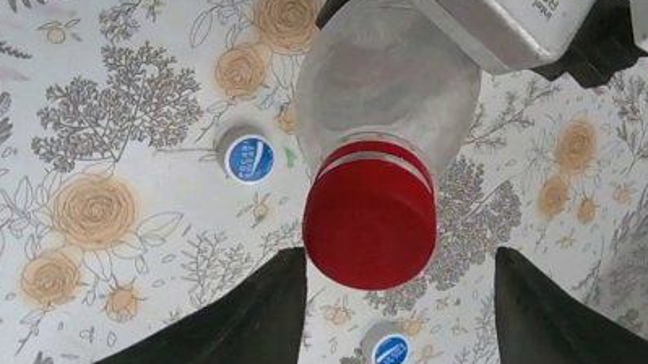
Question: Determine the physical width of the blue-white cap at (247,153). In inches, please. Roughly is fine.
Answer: Something like 1 inch.

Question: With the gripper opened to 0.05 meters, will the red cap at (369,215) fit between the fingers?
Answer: yes

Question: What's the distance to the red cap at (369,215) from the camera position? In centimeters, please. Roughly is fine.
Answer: 14 centimeters.

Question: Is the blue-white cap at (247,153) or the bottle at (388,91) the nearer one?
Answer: I'd say the bottle.

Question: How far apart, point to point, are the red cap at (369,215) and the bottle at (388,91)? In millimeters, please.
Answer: 48 millimeters

